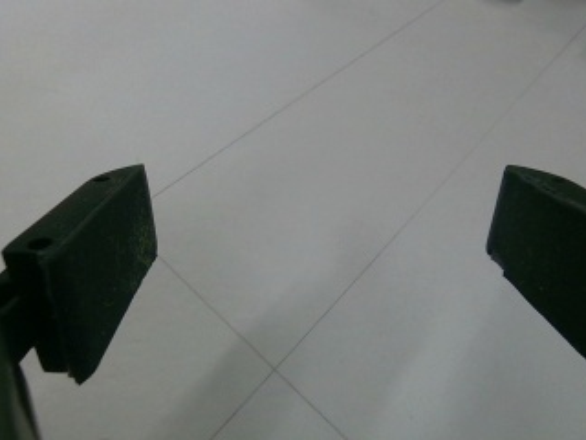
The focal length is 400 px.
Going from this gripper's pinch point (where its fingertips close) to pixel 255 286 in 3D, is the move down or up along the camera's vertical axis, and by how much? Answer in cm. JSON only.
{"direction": "down", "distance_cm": 3.1}

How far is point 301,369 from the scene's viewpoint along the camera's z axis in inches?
5.41

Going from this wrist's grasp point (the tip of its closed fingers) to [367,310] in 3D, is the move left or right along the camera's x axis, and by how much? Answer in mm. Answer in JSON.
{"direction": "right", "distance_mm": 23}

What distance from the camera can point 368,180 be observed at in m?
0.190

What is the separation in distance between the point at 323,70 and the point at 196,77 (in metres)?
0.075

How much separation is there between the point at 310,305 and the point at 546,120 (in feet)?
0.586

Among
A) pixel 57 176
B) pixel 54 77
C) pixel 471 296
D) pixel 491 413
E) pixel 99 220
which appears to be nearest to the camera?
pixel 99 220

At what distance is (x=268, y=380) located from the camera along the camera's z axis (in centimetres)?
13.5

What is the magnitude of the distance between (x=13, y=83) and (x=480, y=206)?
0.253 metres

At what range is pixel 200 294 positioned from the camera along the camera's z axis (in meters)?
0.151

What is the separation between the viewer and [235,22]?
26.6 centimetres

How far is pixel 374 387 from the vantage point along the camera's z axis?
0.135 m

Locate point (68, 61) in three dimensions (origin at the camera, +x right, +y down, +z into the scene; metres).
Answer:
(-0.131, -0.093, 0.231)

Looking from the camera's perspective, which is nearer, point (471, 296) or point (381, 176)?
point (471, 296)

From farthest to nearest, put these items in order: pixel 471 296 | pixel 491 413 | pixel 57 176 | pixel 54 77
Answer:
pixel 54 77 → pixel 57 176 → pixel 471 296 → pixel 491 413

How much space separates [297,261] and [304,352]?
0.037 m

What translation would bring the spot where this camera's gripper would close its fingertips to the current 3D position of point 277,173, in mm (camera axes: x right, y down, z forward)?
(-13, -18, 82)

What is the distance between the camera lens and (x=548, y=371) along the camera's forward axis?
0.462 ft

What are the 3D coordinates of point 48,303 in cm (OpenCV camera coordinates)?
(-4.0, 1.4, 6.5)

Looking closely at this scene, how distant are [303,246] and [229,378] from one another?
0.194 feet

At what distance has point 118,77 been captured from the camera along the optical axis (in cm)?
22.5

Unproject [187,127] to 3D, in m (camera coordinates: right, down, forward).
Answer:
(-0.054, -0.047, 0.204)

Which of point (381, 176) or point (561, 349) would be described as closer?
point (561, 349)

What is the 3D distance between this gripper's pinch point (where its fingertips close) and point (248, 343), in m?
0.063

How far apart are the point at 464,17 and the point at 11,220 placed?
1.008ft

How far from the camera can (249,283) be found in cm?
15.5

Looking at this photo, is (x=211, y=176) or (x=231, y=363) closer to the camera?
(x=231, y=363)
